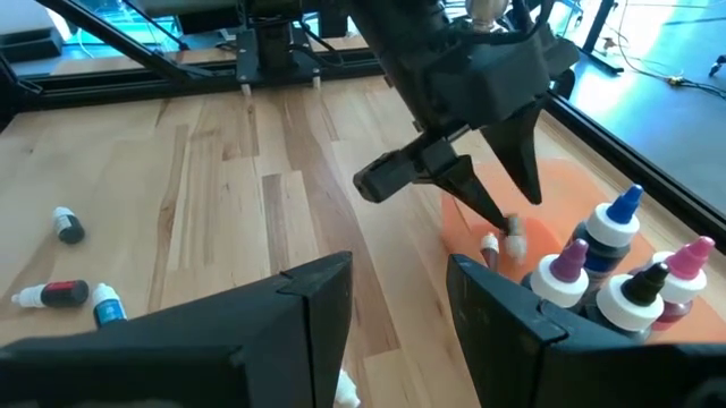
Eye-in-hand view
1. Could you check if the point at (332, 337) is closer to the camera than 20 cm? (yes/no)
yes
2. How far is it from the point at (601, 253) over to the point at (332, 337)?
22.5 cm
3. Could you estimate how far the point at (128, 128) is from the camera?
47.9 cm
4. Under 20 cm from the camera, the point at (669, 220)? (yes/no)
no
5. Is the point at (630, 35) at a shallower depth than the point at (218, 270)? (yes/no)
no
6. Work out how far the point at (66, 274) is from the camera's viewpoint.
31.2 cm
